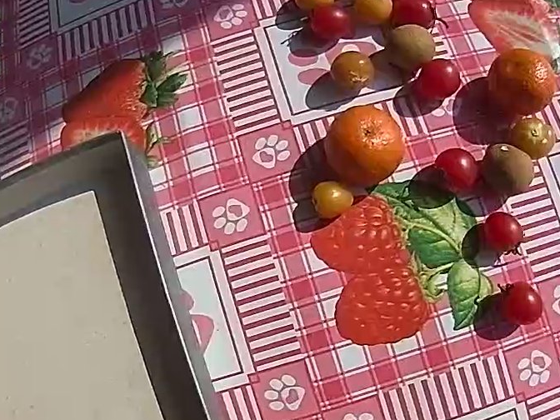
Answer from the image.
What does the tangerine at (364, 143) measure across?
Approx. 1.5 inches.

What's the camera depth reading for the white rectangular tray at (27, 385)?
Approx. 10.2 inches.

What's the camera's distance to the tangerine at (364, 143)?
Approx. 9.3 inches.

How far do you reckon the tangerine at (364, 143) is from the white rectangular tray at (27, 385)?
Approx. 9.0 inches.

